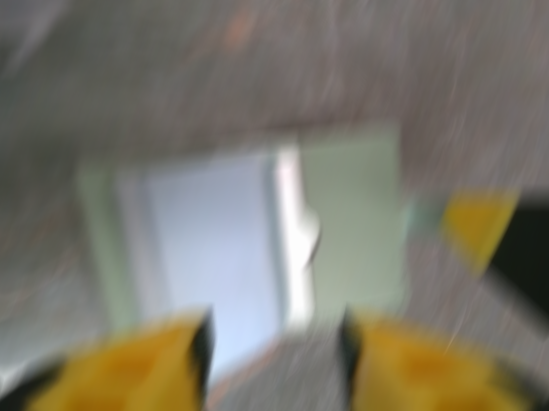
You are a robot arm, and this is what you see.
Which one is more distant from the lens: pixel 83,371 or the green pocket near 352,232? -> the green pocket near 352,232
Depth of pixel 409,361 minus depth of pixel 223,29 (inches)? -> about -3.3 inches
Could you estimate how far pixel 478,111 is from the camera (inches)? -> about 11.7 inches
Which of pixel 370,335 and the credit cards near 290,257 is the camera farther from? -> the credit cards near 290,257
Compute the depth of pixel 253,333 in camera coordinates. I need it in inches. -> about 6.7 inches
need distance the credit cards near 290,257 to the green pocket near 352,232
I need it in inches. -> about 1.5 inches
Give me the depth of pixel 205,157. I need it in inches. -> about 6.1 inches
